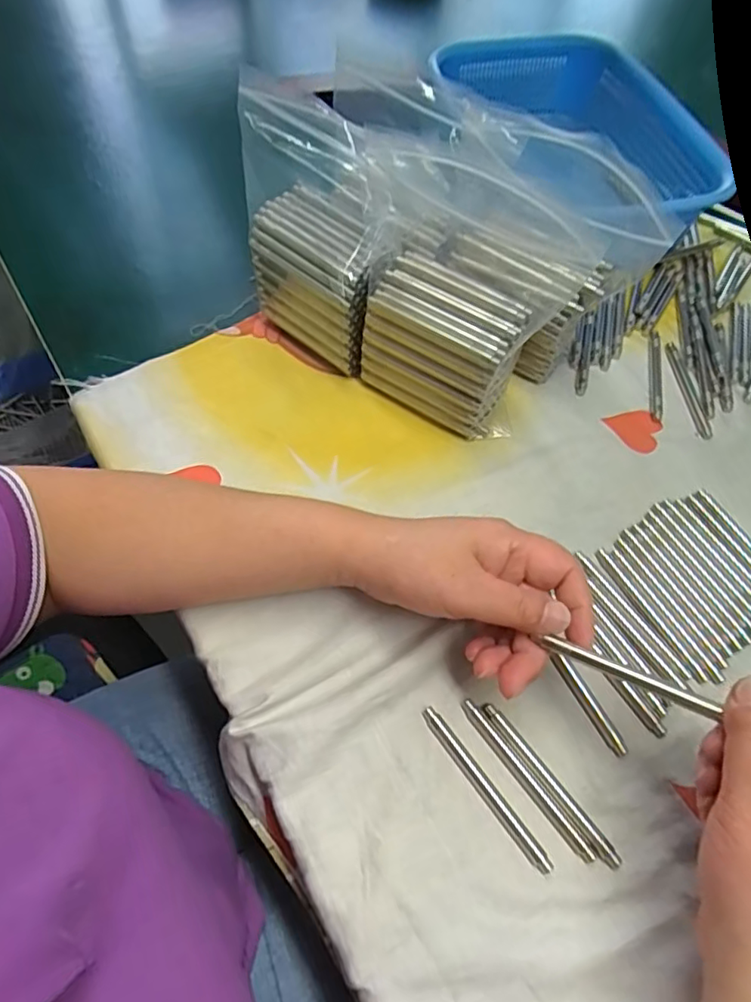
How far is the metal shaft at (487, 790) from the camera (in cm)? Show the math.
Endpoints: (426, 709), (549, 873)
Actual size ≈ 10.8 cm
Size in the image = sqrt((549 - 426)^2 + (873 - 709)^2) = 205 px
Focal length ≈ 570 px
Depth = focal length * actual size / size in the image = 570 * 10.8 / 205 = 30.0 cm
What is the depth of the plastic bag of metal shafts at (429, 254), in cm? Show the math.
Endpoints: (250, 240), (671, 240)
Actual size ≈ 29.5 cm
Size in the image = 671 - 250 = 421 px
Depth = focal length * actual size / size in the image = 570 * 29.5 / 421 = 39.9 cm
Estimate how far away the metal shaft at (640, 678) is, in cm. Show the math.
Endpoints: (539, 639), (722, 715)
Actual size ≈ 9.1 cm
Size in the image = sqrt((722 - 539)^2 + (715 - 639)^2) = 198 px
Depth = focal length * actual size / size in the image = 570 * 9.1 / 198 = 26.2 cm
